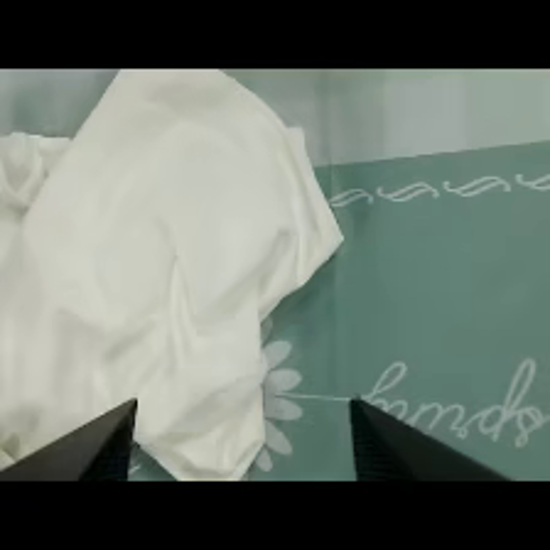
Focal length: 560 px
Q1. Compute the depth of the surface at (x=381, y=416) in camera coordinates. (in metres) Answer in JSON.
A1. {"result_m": 0.178}

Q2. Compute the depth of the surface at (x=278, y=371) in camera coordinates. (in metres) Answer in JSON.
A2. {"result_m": 0.360}

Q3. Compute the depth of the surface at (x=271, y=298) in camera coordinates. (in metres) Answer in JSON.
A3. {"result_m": 0.334}

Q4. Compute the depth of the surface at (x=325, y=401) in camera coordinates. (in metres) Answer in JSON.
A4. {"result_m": 0.348}

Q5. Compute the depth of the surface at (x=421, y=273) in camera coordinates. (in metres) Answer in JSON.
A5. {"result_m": 0.319}

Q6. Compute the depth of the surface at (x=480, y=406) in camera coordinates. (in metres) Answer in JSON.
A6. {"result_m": 0.308}

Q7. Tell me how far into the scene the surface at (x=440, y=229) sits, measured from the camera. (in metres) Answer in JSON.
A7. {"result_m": 0.314}

